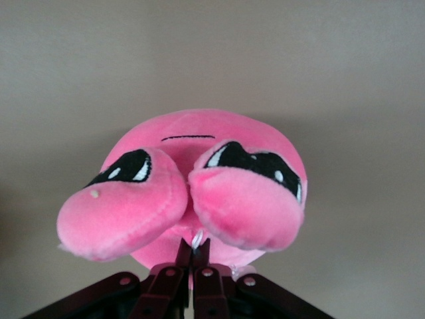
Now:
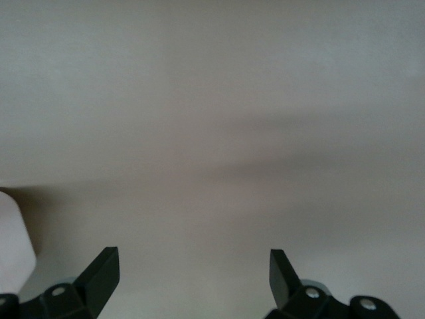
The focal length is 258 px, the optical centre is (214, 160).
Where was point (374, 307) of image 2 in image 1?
on the gripper
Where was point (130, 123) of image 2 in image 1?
[90, 81]
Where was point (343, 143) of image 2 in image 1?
[396, 107]
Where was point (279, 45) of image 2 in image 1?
out of view
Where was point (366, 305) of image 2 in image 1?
on the gripper
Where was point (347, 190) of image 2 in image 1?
[400, 175]
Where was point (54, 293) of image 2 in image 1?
on the gripper
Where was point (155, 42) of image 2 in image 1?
out of view
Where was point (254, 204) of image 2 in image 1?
hidden
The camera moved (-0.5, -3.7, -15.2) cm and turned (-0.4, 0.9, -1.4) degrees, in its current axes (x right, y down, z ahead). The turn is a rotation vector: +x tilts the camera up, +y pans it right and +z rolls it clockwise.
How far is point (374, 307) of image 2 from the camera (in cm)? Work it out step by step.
In image 1: it moves with the camera, so can't triangulate
Depth ≈ 9.2 cm
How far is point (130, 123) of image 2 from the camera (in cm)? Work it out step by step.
In image 1: (90, 81)
Lens distortion: small
Corrected for the turn = (90, 81) rotated by (0.4, -0.9, 1.4) degrees = (87, 75)
Shift in y = 75 - 123 = -48 px
Pixels from centre = 75 - 160 = -85 px
Depth = (focal length * move down - pixels from centre * move ahead) / shift = (258 * (-3.7) - (-85) * (-15.2)) / (-48) = (-954.6 - 1292) / (-48) = -2246.6 / (-48) = 46.8 cm
